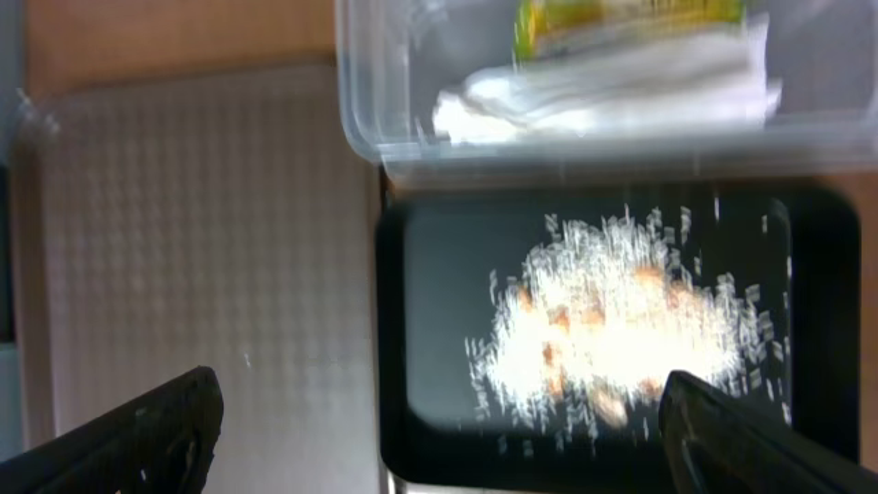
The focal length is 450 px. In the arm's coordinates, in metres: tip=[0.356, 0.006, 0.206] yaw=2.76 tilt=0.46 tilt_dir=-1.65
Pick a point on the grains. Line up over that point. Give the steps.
Grains: at (619, 323)
Going straight down, the gripper lands at: (481, 297)
Error right in the image ≈ 0.091 m
Error up in the image ≈ -0.014 m
Image right, in the arm's axes = (cos(yaw), sin(yaw)) = (cos(2.76), sin(2.76)) = (-0.928, 0.372)
Image up, in the arm's axes = (-sin(yaw), cos(yaw)) = (-0.372, -0.928)
Move = error right * image right + error up * image up = 0.091 * (-0.928, 0.372) + (-0.014) * (-0.372, -0.928) = (-0.079, 0.047) m
New position = tip + move = (0.356, 0.006) + (-0.079, 0.047) = (0.277, 0.053) m
Distance to move = sqrt((-0.079)^2 + 0.047^2) = 0.092 m
Lined up already (within 0.02 m)? 0.092 >= 0.02, so no
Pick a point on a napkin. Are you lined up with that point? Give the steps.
Napkin: at (602, 89)
Going straight down, the gripper lands at: (481, 297)
Error right in the image ≈ 0.075 m
Error up in the image ≈ 0.132 m
Image right, in the arm's axes = (cos(yaw), sin(yaw)) = (cos(2.76), sin(2.76)) = (-0.928, 0.372)
Image up, in the arm's axes = (-sin(yaw), cos(yaw)) = (-0.372, -0.928)
Move = error right * image right + error up * image up = 0.075 * (-0.928, 0.372) + 0.132 * (-0.372, -0.928) = (-0.119, -0.095) m
New position = tip + move = (0.356, 0.006) + (-0.119, -0.095) = (0.237, -0.089) m
Distance to move = sqrt((-0.119)^2 + (-0.095)^2) = 0.152 m
Lined up (within 0.02 m)? 0.152 >= 0.02, so no
